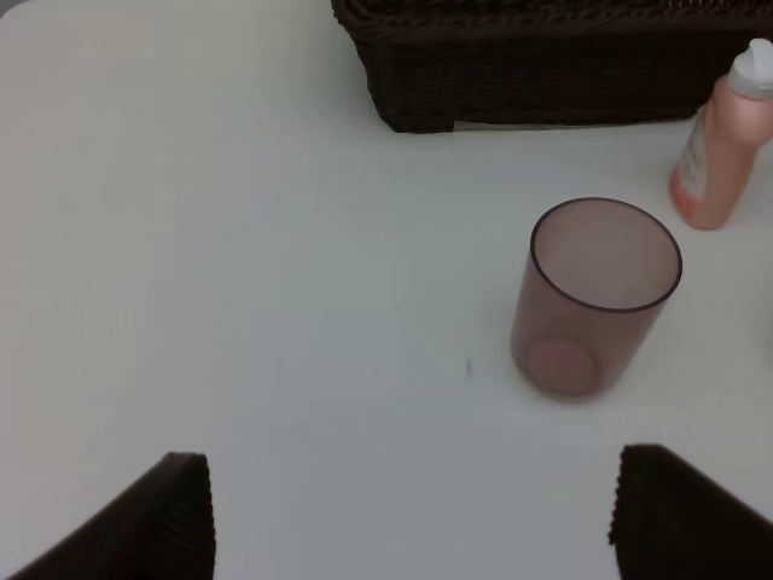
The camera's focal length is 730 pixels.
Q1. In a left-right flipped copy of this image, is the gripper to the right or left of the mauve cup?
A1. Right.

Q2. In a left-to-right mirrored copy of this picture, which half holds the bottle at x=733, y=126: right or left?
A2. Left.

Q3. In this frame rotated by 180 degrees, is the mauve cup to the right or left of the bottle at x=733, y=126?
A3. Right.

